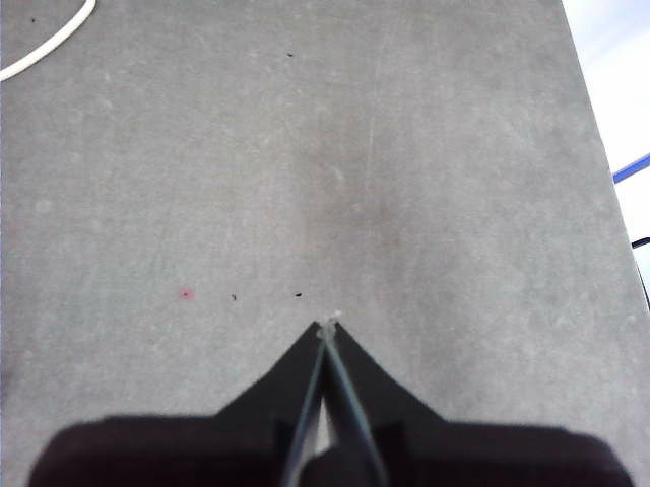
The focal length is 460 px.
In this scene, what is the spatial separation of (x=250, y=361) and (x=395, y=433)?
12.20 inches

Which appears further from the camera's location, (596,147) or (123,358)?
(596,147)

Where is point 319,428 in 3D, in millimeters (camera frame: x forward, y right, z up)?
(337, -10, -137)

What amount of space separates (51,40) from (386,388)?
434 millimetres

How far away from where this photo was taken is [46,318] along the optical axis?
0.324m

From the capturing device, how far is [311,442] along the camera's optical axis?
105 mm

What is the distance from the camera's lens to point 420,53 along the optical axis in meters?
0.512

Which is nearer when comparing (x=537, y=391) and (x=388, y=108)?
(x=537, y=391)

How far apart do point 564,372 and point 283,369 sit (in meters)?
0.421

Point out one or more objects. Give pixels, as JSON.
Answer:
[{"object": "white cable", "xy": [49, 47]}]

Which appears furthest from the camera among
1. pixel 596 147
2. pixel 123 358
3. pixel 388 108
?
pixel 596 147

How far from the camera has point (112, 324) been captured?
33.5cm

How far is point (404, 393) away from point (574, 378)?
420 mm

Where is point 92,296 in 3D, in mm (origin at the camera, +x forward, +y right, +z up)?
(337, -176, -40)

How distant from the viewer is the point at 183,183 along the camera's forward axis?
0.384 meters

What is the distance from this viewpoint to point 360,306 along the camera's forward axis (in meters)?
0.396

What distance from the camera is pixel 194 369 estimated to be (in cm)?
34.2

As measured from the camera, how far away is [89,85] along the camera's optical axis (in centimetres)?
38.7
